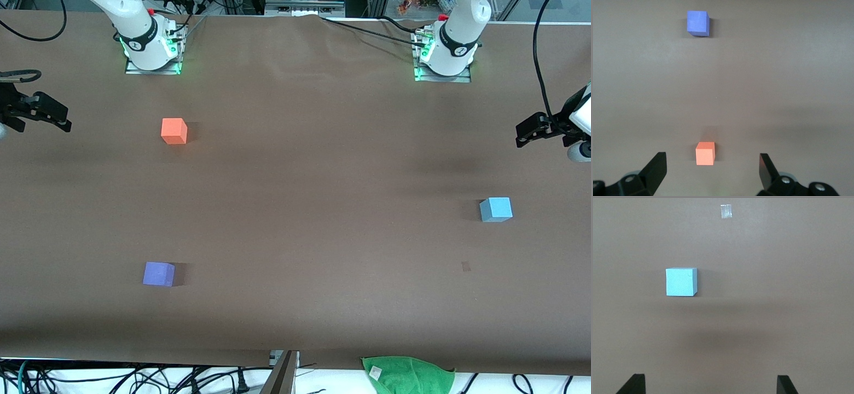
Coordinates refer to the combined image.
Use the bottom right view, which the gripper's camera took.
Measure how far the cube at pixel x=681, y=281 is from the gripper's fingertips. In centimeters, please. -> 34.7 centimeters
